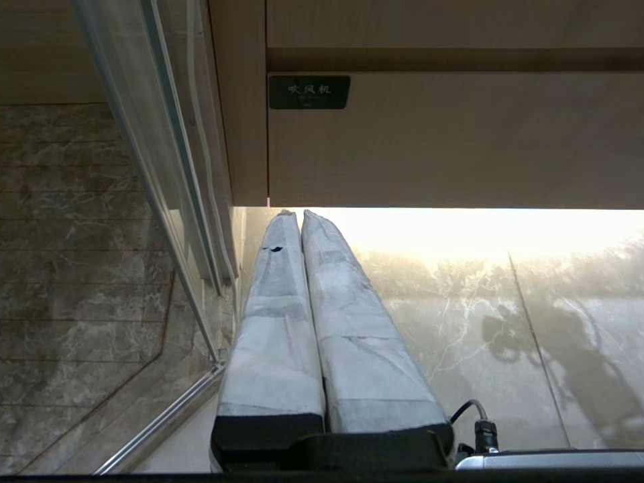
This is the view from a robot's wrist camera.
For a 0.9 inches opening, is the small dark label at (297, 91) narrow enough? Reply YES or NO.
NO

How long is the small dark label at (297, 91) from one end to the other?
It comes to about 3.6 inches.

